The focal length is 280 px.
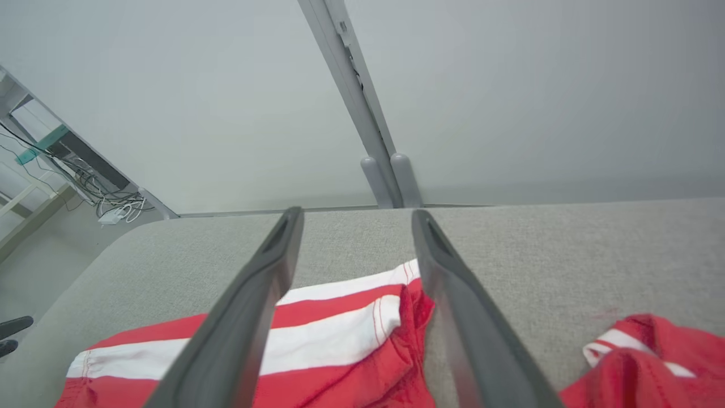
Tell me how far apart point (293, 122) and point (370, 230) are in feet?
1.270

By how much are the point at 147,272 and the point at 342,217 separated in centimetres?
30.8

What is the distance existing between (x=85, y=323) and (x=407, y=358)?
0.459m

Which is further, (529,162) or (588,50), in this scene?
(529,162)

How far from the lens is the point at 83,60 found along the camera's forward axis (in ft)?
2.166

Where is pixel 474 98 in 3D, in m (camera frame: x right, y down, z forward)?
(0.184, -0.166, 0.449)

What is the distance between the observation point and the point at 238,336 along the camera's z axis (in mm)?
62

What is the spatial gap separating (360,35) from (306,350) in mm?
436

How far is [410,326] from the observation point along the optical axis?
0.642ft

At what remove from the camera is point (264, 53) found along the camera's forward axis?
503mm

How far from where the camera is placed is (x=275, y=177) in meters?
0.780

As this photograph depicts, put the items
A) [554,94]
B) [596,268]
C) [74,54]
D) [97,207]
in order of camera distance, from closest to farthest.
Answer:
[596,268] → [554,94] → [74,54] → [97,207]

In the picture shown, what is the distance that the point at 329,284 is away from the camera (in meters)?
0.264

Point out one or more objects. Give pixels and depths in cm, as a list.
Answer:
- crumpled red garment (640, 362): 11.6 cm
- grey post (385, 170): 63.8 cm

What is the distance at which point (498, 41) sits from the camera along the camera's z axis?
379mm

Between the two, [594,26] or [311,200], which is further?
[311,200]

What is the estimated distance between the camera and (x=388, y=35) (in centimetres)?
42.0

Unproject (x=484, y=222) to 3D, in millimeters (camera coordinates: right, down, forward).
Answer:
(123, 21, 276)
